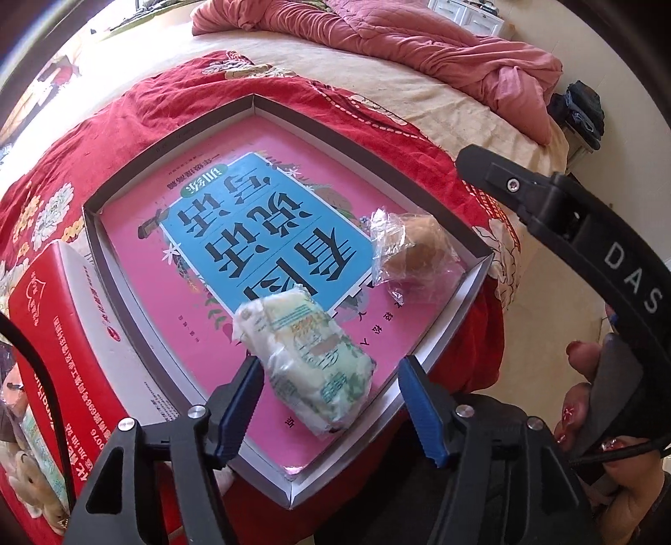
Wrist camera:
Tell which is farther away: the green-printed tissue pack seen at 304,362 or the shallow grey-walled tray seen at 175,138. The shallow grey-walled tray
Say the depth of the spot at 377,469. About 0.154m
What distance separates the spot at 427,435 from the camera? About 0.076m
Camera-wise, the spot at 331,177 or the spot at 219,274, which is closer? The spot at 219,274
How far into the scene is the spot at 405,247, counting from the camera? About 0.152m
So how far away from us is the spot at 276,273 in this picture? About 0.178m
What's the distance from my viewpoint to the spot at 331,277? About 0.182m
